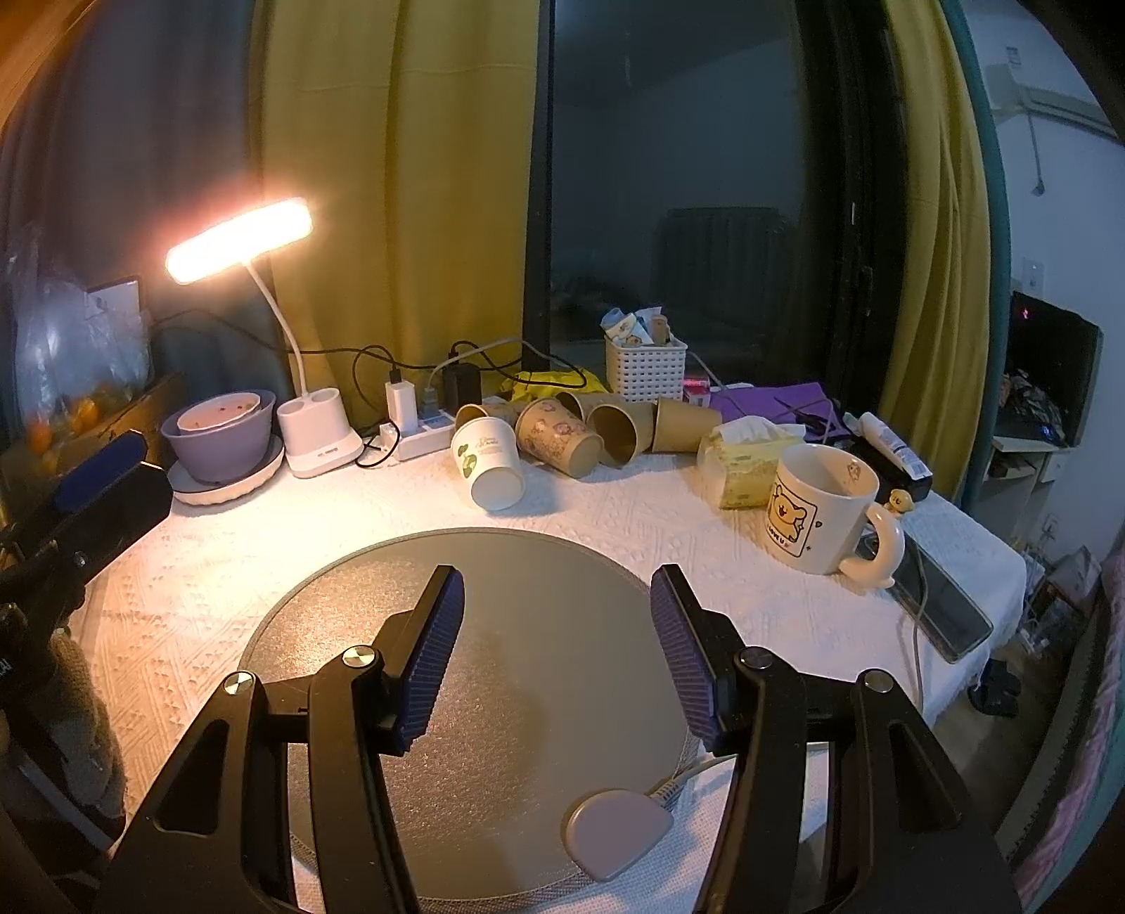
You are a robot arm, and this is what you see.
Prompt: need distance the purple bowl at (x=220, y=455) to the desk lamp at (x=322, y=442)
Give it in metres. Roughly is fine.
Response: Best guess: 0.14 metres.

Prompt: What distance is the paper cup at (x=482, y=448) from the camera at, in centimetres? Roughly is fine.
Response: Maybe 42 centimetres.

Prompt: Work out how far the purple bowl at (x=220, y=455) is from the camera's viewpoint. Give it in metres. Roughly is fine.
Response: Roughly 0.39 metres from the viewpoint.

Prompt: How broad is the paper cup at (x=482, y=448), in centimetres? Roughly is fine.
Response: Something like 6 centimetres.

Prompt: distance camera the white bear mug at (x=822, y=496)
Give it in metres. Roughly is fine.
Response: The white bear mug at (x=822, y=496) sits about 0.29 metres away.

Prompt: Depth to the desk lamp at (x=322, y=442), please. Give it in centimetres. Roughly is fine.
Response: It's 50 centimetres away.

